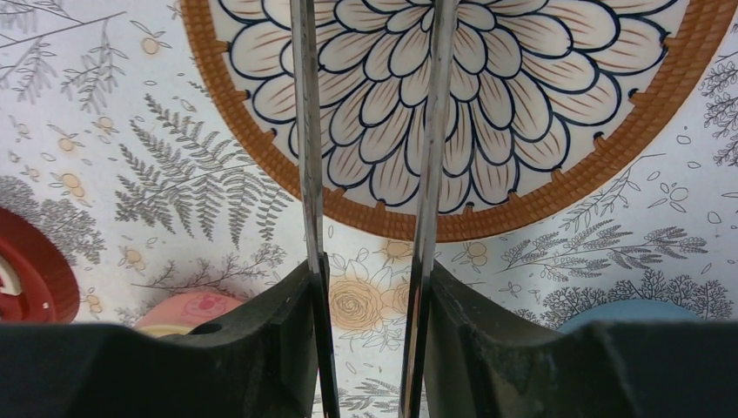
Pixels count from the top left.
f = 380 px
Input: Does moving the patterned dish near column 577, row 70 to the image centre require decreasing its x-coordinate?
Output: yes
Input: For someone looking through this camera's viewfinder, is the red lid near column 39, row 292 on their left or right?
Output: left
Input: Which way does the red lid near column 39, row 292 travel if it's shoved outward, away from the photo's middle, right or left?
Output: left
